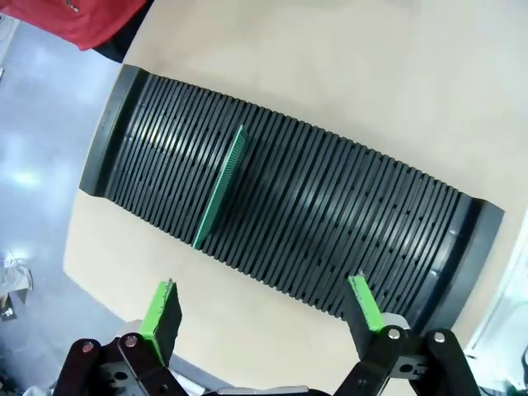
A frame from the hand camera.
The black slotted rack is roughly 17.7 centimetres across.
